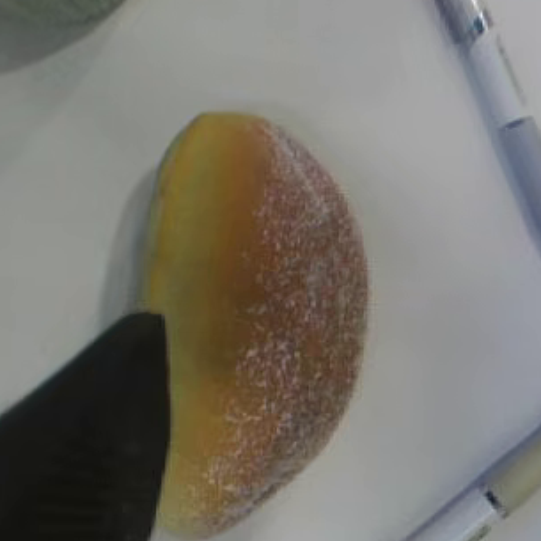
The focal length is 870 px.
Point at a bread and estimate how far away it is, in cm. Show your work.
Position in the image: (254, 277)
Edge pixels: (254, 117), (254, 508)
Apparent size = 508 - 117 = 391 px
Actual size ≈ 10.4 cm
Distance from the camera = focal length × actual size / apparent size = 870 × 10.4 / 391 = 23.1 cm
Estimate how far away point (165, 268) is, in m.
0.227
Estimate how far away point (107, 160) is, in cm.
29.3
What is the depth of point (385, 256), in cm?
28.3
